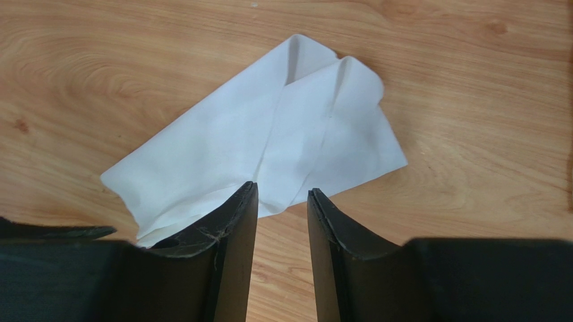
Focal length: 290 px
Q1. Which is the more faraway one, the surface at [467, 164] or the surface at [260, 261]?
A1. the surface at [260, 261]

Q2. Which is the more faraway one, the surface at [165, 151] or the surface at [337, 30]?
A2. the surface at [165, 151]

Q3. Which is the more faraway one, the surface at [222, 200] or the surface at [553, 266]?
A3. the surface at [222, 200]

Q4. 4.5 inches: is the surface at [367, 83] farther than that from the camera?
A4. yes

